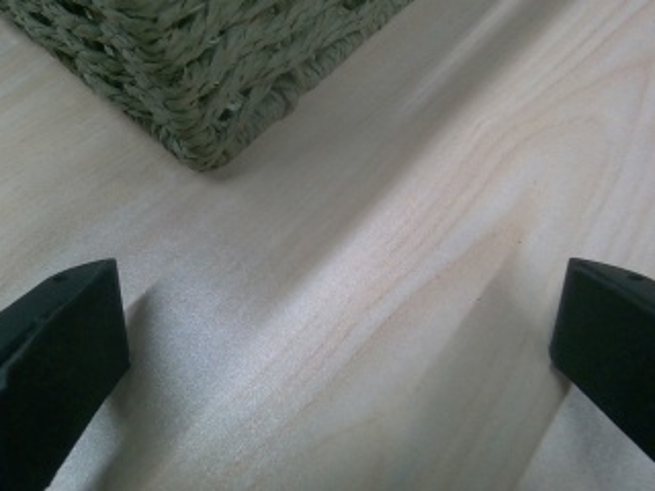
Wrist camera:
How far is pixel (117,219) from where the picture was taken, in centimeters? 10.5 cm
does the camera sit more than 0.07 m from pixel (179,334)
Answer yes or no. yes
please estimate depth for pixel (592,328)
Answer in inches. 3.1 in
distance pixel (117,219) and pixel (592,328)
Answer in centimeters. 10.2 cm
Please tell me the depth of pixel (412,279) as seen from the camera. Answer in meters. 0.105 m
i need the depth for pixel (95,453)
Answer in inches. 3.3 in
